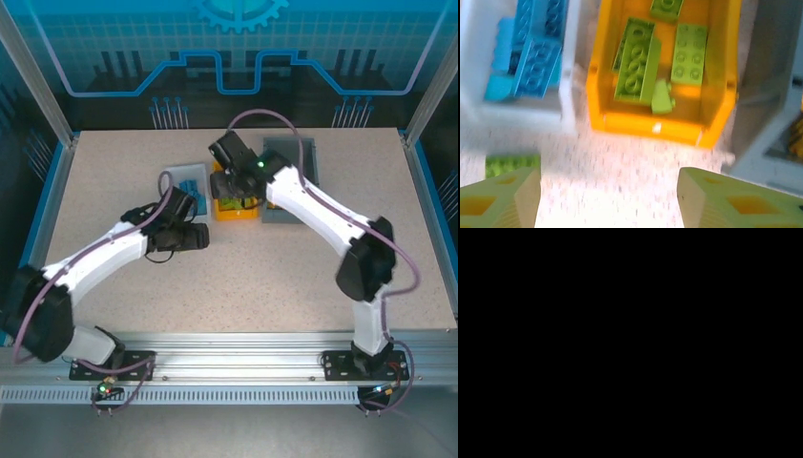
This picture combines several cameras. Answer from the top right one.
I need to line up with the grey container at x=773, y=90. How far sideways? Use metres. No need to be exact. 0.12 metres right
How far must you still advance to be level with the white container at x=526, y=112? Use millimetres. 150 millimetres
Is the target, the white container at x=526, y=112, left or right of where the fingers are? left
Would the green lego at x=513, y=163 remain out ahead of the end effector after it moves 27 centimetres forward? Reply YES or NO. NO
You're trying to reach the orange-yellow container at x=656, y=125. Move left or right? right
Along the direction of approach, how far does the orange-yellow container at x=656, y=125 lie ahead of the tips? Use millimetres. 131 millimetres
